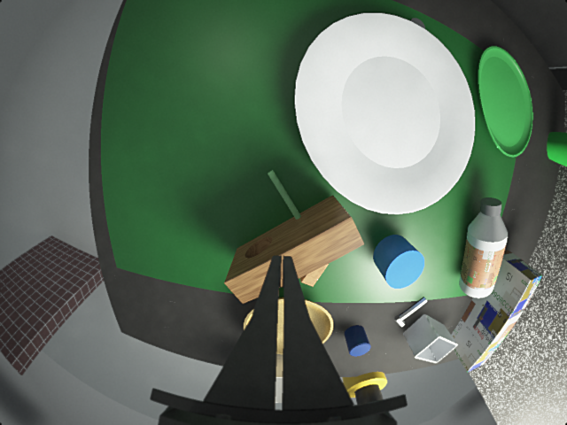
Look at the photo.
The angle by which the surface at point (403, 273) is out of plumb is 90 deg.
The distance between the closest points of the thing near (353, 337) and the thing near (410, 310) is 0.048m.
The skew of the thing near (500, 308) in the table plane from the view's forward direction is 3 deg.
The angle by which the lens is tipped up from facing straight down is 19 deg.
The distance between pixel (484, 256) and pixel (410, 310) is 0.132m.
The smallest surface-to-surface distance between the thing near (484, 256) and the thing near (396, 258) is 0.087m.
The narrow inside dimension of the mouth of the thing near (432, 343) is 0.046m.
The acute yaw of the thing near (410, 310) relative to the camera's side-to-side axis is 42 deg.
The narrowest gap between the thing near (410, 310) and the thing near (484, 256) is 0.056m.
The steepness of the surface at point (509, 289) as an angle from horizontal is 90 deg.
